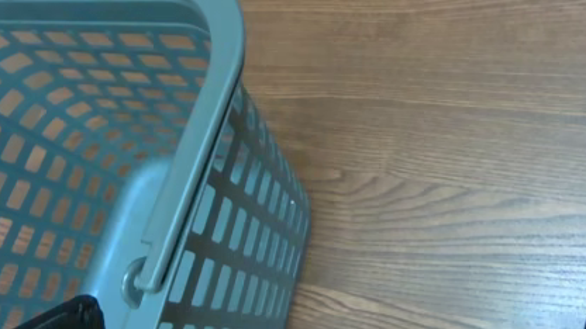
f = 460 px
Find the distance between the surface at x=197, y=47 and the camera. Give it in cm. That's 30.3 cm.
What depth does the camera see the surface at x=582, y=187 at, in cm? Close to 39.7 cm.
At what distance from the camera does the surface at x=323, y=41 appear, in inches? Approximately 22.3 in.
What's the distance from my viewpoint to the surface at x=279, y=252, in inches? About 14.6 in from the camera.
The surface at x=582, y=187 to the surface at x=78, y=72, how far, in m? Approximately 0.456 m.
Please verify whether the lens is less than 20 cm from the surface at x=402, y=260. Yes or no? No
